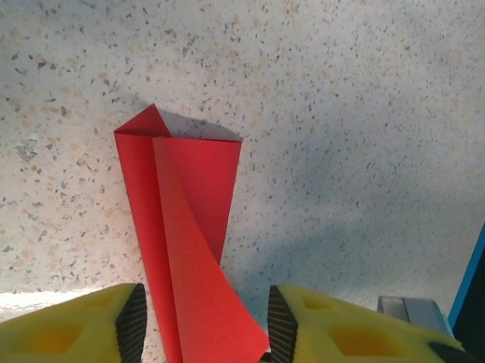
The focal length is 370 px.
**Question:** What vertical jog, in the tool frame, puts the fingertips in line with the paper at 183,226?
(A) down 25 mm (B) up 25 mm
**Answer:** A

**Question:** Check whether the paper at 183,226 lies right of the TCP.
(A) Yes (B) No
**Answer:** B

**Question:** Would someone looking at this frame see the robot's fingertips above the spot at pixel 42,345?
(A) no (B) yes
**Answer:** B

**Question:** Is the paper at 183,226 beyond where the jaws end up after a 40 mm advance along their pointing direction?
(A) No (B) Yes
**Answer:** B

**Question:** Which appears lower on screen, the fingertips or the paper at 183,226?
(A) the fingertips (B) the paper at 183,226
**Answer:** A

